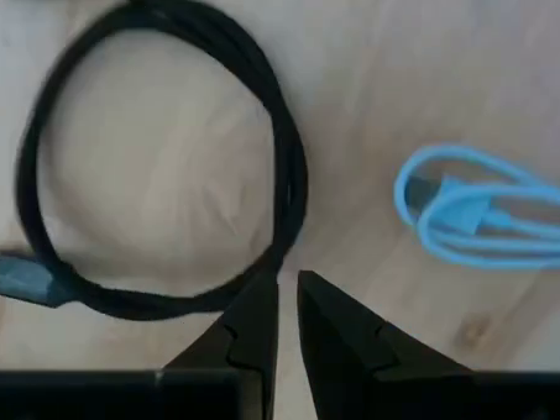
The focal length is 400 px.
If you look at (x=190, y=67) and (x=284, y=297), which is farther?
(x=284, y=297)

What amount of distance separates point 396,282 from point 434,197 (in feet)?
0.117

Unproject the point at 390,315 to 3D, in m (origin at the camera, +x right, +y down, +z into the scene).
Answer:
(0.042, 0.041, 0.157)

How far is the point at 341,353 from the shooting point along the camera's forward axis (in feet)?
0.232

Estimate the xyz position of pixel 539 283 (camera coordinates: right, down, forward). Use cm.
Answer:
(9.0, 2.6, 14.6)

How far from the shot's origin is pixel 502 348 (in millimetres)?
155

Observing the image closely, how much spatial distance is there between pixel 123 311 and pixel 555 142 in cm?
17.0

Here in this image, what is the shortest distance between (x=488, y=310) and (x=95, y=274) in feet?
0.527

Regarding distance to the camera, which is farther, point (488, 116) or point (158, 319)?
point (158, 319)

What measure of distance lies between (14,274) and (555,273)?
0.216 m

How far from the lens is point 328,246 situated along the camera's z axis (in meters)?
0.153

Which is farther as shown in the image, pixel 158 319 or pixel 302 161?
pixel 158 319

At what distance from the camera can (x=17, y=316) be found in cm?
18.8

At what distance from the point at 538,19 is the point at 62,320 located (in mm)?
220

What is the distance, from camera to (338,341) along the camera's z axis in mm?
72

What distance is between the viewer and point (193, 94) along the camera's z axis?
144mm

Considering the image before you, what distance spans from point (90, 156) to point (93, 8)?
0.055 m

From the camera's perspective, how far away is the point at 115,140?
15.3 cm

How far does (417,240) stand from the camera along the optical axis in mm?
147

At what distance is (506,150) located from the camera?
0.135 m

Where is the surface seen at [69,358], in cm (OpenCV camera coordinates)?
(-10.5, 7.5, 19.1)
